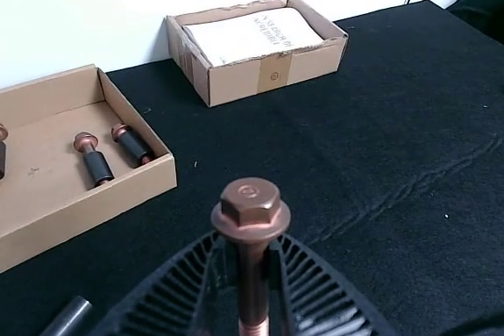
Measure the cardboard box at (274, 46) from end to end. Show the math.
Actual span ≈ 18.8 cm
Opposite edges: (176, 63), (346, 34)
Span in the image = √((346 − 176)² + (63 − 34)²) = 172 px
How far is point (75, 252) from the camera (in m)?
0.291
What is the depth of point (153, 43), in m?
0.433
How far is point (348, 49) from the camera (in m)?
0.499
